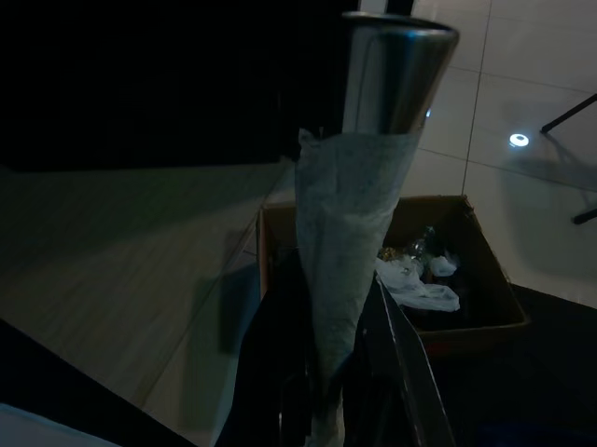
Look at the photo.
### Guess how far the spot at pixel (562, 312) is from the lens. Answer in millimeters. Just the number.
848

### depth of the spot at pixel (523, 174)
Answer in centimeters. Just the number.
112.2

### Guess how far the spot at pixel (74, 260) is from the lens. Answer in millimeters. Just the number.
930

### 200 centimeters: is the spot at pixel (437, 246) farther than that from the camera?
nope

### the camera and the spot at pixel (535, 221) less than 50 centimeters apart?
nope

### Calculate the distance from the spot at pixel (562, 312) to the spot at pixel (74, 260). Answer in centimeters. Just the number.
117.7

